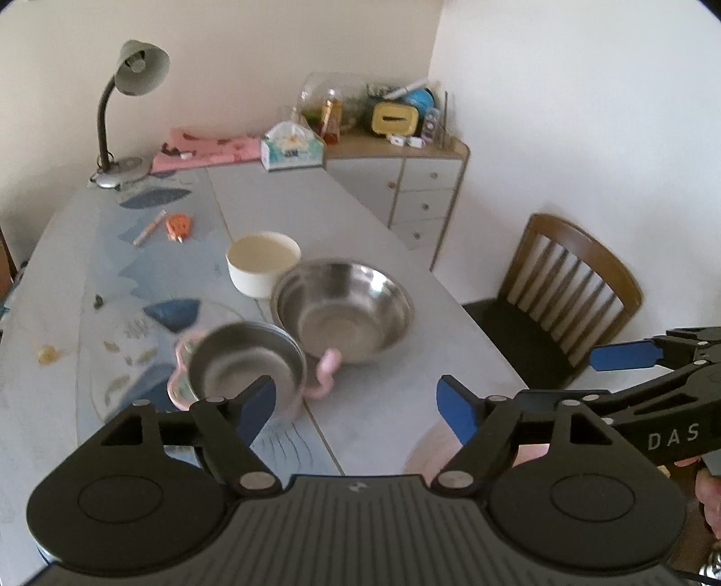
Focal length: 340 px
distance between the desk lamp at column 142, row 70 and the plates at column 428, row 450 (centimeters) ... 94.4
distance between the steel bowl at column 344, row 310 and the cabinet at column 405, row 189 (centimeters) ... 80.2
distance between the cream bowl at column 262, row 261 and the point at column 175, row 276 (centimeters) ... 15.3
distance between the point at column 321, row 333 and the point at column 510, row 223 (centimeters) ... 95.5
distance between the point at column 487, row 193 and the point at column 229, row 223 (centimeters) ... 95.9
distance between the point at column 401, row 41 and the point at column 321, row 101 (centimeters) ... 48.8
sensor-to-plates at column 428, row 450 distance (centimeters) ... 32.1
the desk lamp at column 142, row 70 camera range (centimeters) ... 53.8
